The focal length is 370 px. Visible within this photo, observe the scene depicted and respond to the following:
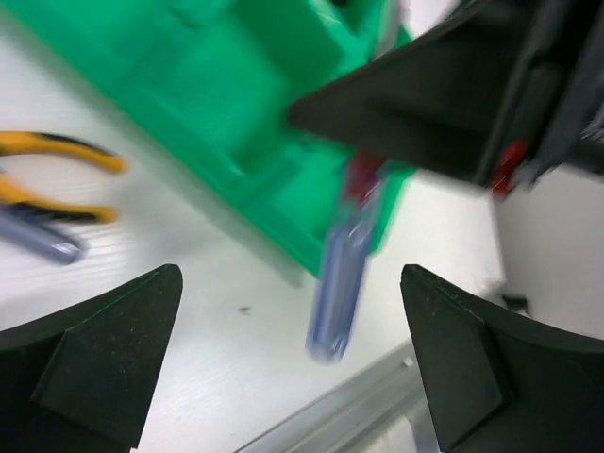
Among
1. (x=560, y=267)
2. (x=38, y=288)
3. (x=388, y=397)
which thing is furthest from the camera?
(x=560, y=267)

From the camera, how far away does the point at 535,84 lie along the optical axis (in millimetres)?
135

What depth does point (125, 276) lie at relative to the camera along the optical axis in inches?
10.78

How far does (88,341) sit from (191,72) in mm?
290

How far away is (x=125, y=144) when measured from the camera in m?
0.28

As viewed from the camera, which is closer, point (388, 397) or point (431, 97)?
point (431, 97)

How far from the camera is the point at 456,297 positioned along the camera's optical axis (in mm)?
103

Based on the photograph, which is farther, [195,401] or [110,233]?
[195,401]

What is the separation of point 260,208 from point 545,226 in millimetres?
601

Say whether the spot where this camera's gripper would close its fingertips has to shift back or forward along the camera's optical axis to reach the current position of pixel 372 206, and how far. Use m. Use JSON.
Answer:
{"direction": "forward", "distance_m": 0.023}

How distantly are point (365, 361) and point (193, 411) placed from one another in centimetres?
21.1

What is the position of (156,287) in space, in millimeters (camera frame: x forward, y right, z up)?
(126, -51, -19)

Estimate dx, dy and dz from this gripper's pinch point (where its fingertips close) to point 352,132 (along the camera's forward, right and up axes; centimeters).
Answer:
(0.1, 2.5, 5.7)

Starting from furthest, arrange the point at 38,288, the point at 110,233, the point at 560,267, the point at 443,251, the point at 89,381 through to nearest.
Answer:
the point at 560,267 > the point at 443,251 > the point at 110,233 > the point at 38,288 > the point at 89,381

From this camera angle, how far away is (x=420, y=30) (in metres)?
0.58

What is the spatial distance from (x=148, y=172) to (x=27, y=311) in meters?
0.13

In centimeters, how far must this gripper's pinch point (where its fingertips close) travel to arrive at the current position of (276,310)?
21.9

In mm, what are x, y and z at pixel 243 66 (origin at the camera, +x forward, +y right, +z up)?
(355, -60, 160)

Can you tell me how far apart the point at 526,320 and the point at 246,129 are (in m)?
0.31

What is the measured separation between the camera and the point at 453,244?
582 millimetres

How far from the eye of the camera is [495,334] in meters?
0.08

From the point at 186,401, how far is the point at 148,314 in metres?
0.21

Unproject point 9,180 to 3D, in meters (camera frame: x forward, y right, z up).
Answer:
(0.230, -0.186, 0.032)

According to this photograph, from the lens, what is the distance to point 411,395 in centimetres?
48.0

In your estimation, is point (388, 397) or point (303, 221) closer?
point (303, 221)

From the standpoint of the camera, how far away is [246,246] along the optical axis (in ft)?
1.13

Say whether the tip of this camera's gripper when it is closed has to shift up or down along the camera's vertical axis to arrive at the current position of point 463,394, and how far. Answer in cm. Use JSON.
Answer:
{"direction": "down", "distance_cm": 2.5}
